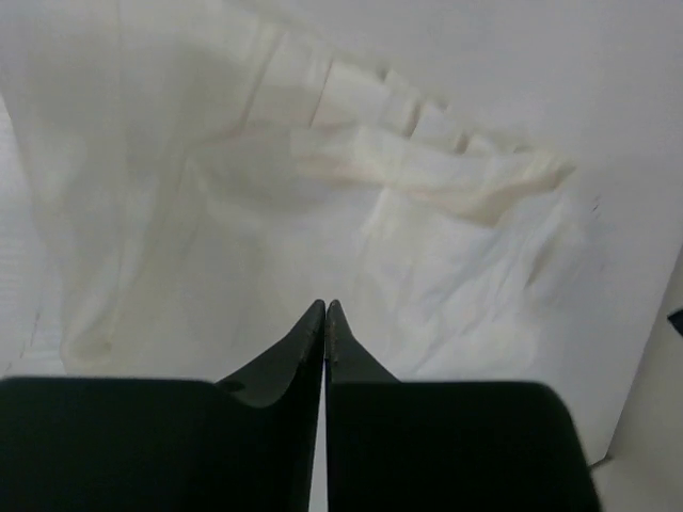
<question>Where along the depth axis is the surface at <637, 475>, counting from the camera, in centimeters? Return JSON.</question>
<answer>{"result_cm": 68.8}</answer>
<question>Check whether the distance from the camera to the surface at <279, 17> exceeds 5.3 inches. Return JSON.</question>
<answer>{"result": true}</answer>
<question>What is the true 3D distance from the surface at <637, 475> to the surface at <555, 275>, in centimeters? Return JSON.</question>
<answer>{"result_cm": 49.6}</answer>
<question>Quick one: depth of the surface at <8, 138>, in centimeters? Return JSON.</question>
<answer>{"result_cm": 17.0}</answer>
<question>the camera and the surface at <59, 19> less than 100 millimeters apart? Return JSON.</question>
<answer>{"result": false}</answer>
